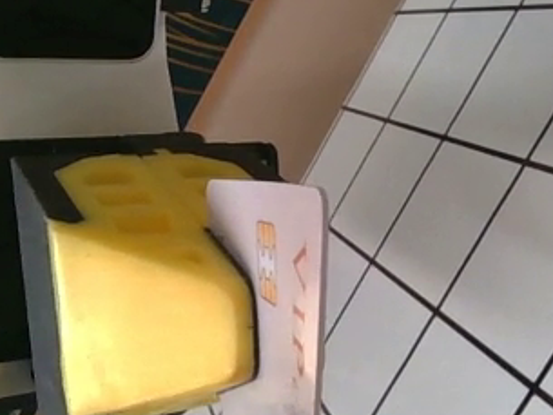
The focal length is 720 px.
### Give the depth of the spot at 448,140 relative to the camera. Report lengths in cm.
~50.0 cm

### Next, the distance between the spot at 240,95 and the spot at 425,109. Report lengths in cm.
~25.0 cm

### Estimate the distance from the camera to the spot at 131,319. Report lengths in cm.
~11.1 cm

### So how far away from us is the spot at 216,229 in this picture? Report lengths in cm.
~11.9 cm

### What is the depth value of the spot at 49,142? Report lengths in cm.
~17.2 cm

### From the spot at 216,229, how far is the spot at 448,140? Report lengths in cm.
~40.5 cm

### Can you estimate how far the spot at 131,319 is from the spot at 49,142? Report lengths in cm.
~7.5 cm

